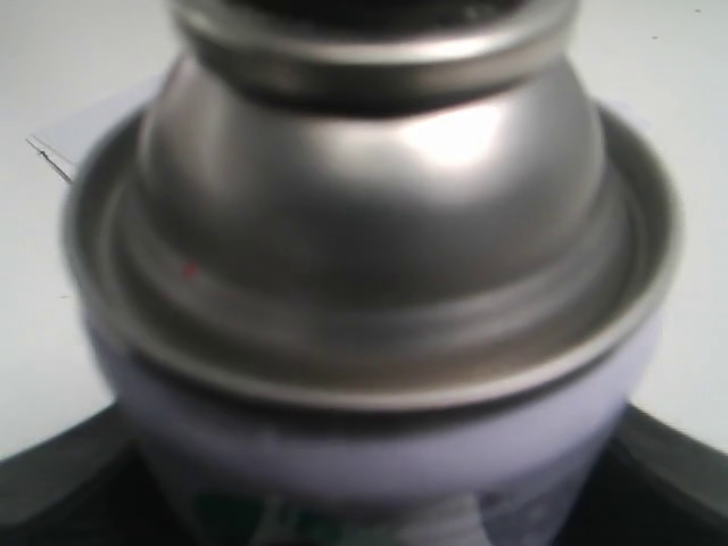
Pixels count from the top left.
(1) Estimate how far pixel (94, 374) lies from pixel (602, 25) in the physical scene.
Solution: 381 mm
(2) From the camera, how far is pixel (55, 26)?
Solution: 528 mm
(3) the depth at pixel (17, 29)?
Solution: 537 mm
